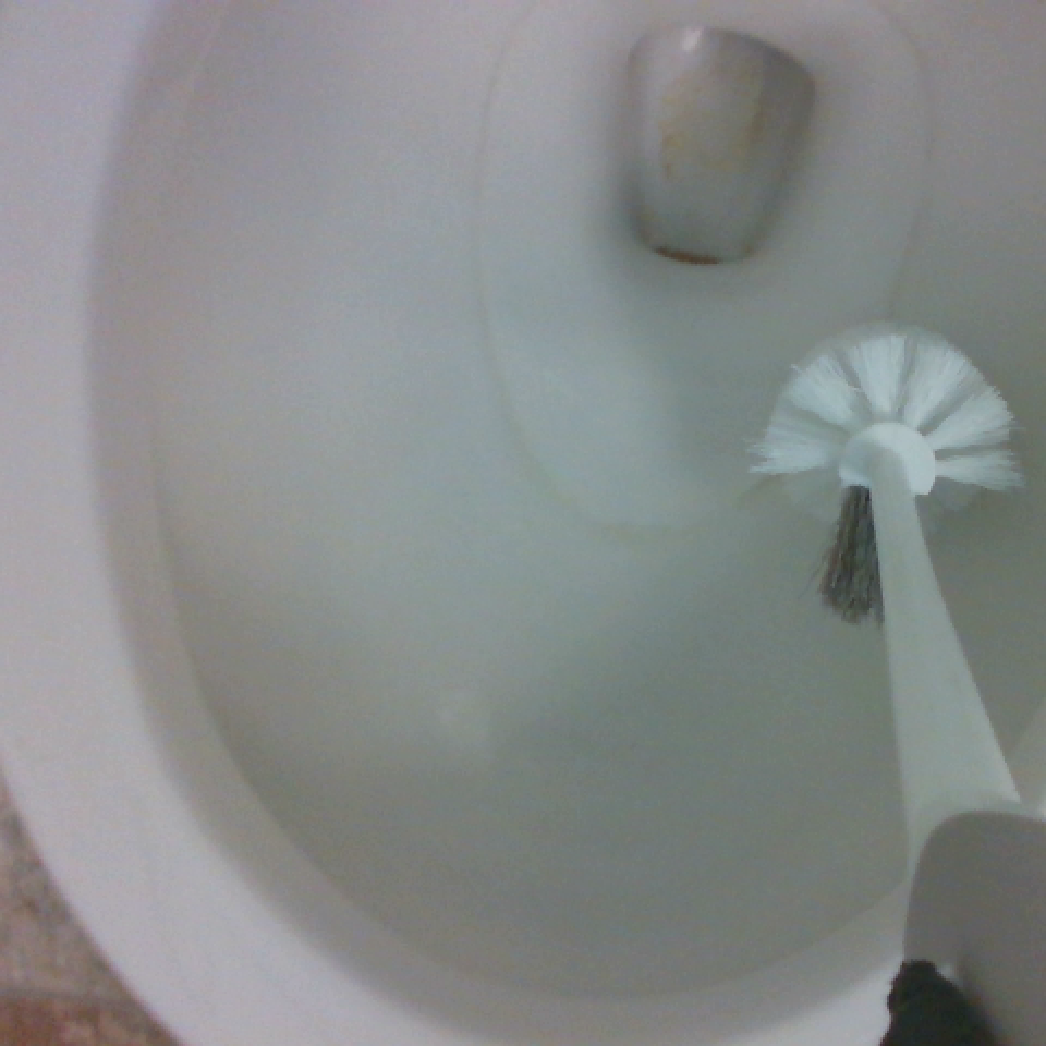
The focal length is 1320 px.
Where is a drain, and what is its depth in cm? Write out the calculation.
Pixel: (715, 144)
Edge pixels: (623, 137), (799, 154)
Size in pixels = √((799 - 623)² + (154 - 137)²) = 177 px
Actual size ≈ 7.2 cm
Distance from the camera = focal length × actual size / size in pixels = 1320 × 7.2 / 177 = 53.7 cm
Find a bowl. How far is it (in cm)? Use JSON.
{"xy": [434, 657], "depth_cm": 43.1}
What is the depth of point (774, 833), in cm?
40.5
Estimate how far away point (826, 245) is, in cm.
52.1
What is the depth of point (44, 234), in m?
0.300
